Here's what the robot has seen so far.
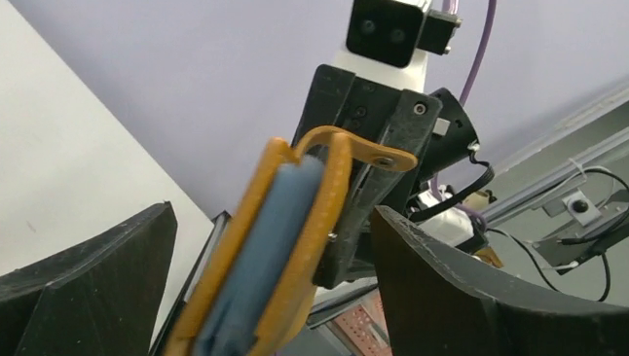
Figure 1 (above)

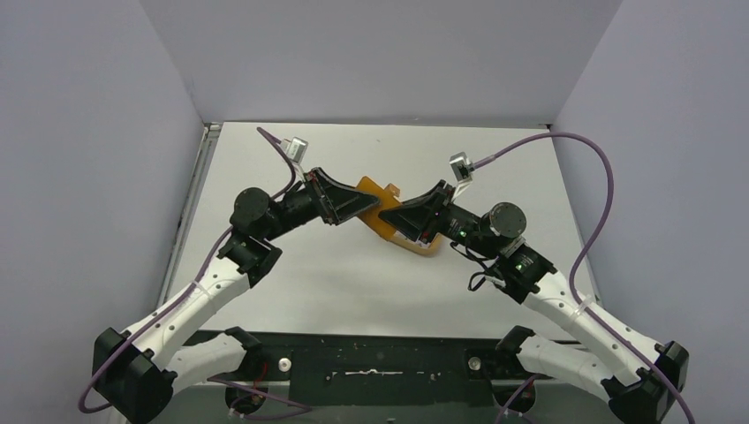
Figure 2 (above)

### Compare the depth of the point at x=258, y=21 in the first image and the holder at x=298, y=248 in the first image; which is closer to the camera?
The holder at x=298, y=248 in the first image.

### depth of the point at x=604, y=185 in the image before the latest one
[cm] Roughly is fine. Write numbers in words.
Seventy-eight centimetres.

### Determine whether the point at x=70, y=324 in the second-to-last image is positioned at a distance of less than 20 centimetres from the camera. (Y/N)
Y.

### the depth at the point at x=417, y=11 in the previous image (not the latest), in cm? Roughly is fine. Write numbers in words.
Twenty-three centimetres.

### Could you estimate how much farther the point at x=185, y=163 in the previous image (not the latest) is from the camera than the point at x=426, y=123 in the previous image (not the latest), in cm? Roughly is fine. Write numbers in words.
Sixty centimetres.

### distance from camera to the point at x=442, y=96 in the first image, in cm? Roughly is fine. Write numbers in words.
Thirty centimetres.

